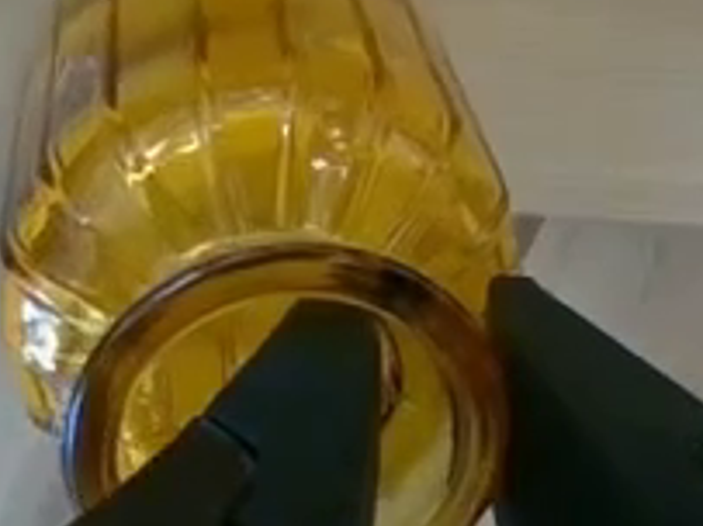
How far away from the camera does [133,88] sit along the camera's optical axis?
0.105m

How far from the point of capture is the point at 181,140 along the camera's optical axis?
0.327ft

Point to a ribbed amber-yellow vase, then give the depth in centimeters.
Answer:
(226,126), 10.0 centimeters

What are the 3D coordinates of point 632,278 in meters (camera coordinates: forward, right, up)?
(0.278, 0.069, -0.003)

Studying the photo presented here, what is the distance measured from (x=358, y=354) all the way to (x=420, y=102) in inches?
1.18

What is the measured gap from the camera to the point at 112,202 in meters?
0.101

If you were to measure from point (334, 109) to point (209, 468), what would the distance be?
0.042 metres

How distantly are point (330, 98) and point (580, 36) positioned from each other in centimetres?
12.8

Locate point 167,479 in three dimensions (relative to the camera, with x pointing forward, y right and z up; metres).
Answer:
(0.067, -0.011, -0.013)

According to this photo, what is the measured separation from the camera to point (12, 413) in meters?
0.262

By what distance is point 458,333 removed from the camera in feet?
0.319

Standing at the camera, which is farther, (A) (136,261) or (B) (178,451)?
(A) (136,261)

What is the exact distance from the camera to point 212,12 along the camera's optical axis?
0.114 m

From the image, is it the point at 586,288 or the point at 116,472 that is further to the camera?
the point at 586,288

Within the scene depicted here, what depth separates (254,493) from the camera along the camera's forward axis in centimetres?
6.6

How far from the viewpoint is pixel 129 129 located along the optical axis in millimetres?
102

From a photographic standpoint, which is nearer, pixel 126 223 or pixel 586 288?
pixel 126 223

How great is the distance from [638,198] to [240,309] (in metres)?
0.148
